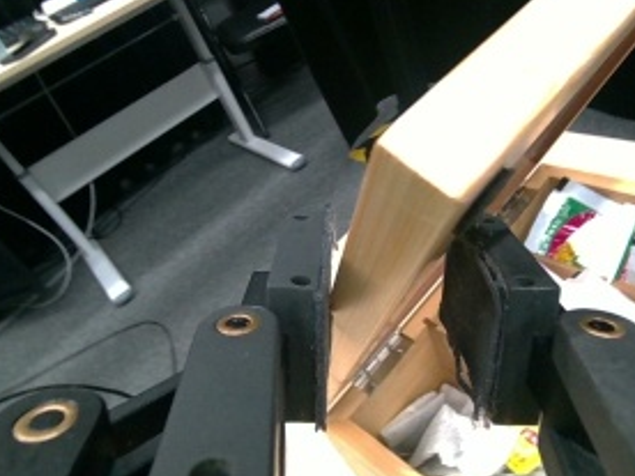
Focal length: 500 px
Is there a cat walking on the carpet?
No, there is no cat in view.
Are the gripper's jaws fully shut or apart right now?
Apart, around a wooden panel
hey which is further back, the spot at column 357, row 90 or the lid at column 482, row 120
The spot at column 357, row 90
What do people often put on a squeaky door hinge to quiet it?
A little oil
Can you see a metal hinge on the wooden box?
Yes, a metal hinge
